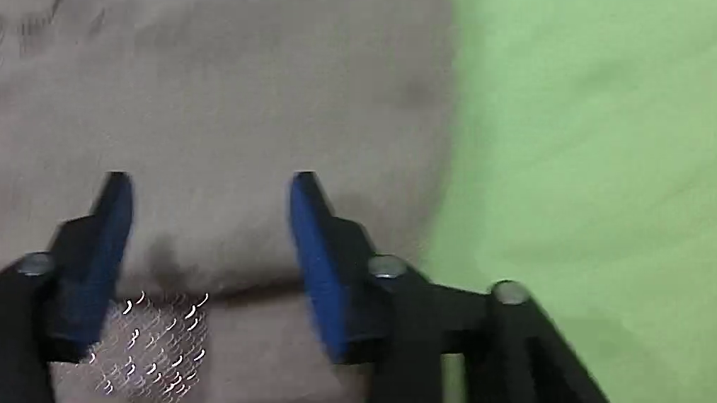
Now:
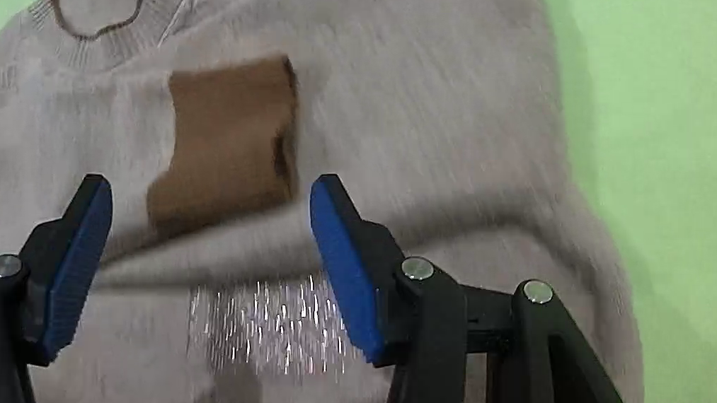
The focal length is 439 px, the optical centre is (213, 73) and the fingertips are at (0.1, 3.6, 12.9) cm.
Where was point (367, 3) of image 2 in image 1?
[268, 46]
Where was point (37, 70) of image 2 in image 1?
out of view
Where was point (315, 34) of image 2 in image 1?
[210, 67]
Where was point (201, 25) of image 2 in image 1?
[108, 37]
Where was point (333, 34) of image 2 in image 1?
[227, 70]
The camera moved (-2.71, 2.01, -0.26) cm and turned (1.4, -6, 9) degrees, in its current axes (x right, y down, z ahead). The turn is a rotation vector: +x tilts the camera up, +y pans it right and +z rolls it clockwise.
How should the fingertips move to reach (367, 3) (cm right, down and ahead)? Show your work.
Same point in image 1: (268, 46)
Lens distortion: too large to triangulate
Depth: about 18.1 cm
Right of the camera: about 6.7 cm
Down from the camera: about -3.0 cm
Offset = (right, down, depth) - fingertips = (6.7, -3.0, 18.1) - (0.1, 3.6, 12.9) = (6.6, -6.6, 5.2) cm
Would the fingertips close on that exact spot? no
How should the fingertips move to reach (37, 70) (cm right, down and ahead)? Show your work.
Same point in image 1: out of view, so can't triangulate
Depth: about 32.8 cm
Right of the camera: about -13.9 cm
Down from the camera: about -0.2 cm
Offset = (right, down, depth) - fingertips = (-13.9, -0.2, 32.8) - (0.1, 3.6, 12.9) = (-14.0, -3.8, 19.9) cm
Would the fingertips close on that exact spot? no
